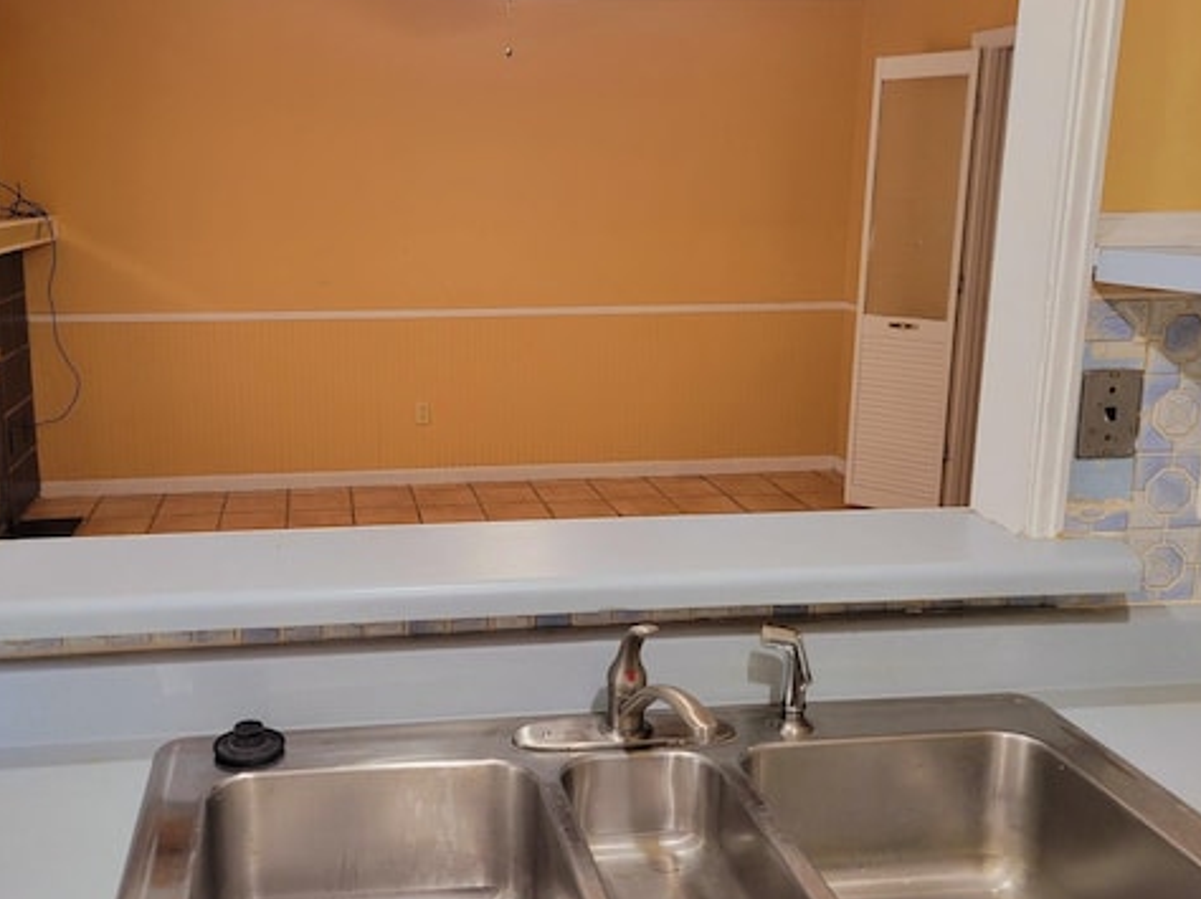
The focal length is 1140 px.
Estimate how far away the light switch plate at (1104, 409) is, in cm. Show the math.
Opposite edges: (1109, 368), (1109, 460)
Physical size ≈ 11.3 cm
Size in the image = 460 - 368 = 92 px
Depth = focal length * physical size / size in the image = 1140 * 11.3 / 92 = 140.0 cm
